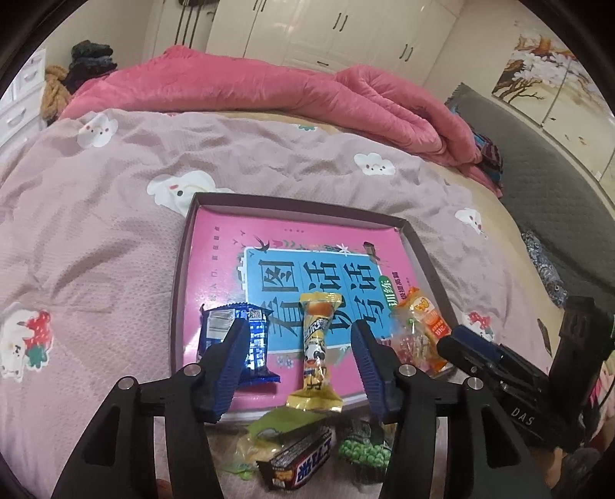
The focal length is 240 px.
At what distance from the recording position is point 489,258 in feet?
1.378

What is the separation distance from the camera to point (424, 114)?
72.8 centimetres

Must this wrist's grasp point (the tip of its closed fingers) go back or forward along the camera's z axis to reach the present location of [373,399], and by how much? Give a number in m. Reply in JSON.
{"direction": "back", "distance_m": 0.056}

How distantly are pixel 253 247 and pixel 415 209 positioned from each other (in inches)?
11.95

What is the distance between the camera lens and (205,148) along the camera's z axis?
1.038 ft

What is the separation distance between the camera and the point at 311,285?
24.7cm

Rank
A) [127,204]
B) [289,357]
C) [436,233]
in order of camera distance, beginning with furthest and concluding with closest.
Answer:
[436,233]
[127,204]
[289,357]

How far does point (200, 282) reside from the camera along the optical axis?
0.207 metres

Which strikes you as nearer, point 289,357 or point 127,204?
point 289,357

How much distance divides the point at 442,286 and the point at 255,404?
0.259m

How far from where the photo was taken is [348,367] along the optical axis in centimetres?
20.3

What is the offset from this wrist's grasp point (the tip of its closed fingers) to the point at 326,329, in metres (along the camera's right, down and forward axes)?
(0.020, 0.022, 0.065)

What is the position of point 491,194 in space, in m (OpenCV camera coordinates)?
(1.094, -0.400, 1.008)

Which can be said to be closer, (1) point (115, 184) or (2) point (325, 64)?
(1) point (115, 184)

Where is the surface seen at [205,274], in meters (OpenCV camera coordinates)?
(-0.093, 0.011, 0.213)

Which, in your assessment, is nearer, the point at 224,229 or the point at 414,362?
the point at 414,362

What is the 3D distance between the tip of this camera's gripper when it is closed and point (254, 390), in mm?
85

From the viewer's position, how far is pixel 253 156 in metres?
0.346

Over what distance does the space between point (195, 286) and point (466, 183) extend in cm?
114.4

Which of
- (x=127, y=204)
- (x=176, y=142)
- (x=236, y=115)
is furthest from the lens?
(x=236, y=115)

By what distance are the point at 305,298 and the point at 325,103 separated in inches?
23.73

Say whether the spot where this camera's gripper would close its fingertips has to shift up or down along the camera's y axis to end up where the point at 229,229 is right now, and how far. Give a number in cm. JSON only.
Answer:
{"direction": "up", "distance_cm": 7.2}

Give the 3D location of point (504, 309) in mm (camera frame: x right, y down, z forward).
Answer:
(402, 93, 340)

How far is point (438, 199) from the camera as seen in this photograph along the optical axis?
1.512ft

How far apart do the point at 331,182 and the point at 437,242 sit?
0.199 m

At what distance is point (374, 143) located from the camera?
1.576ft

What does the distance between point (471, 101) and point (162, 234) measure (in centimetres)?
221.0
